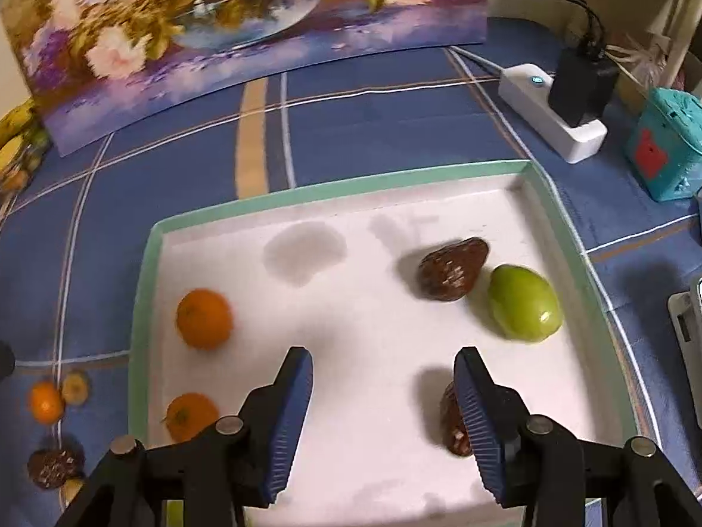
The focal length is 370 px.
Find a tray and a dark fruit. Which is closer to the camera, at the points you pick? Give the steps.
Tray: at (314, 268), depth ≈ 24.4 cm
Dark fruit: at (449, 270), depth ≈ 20.7 cm
Compare the depths: 20.7 < 24.4
Closer to the camera: dark fruit
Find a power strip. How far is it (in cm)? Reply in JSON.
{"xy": [525, 85], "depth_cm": 30.0}
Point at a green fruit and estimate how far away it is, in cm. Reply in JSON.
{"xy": [525, 309], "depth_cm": 19.4}
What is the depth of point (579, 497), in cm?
4.8
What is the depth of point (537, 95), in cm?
29.2
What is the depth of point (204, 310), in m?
0.199
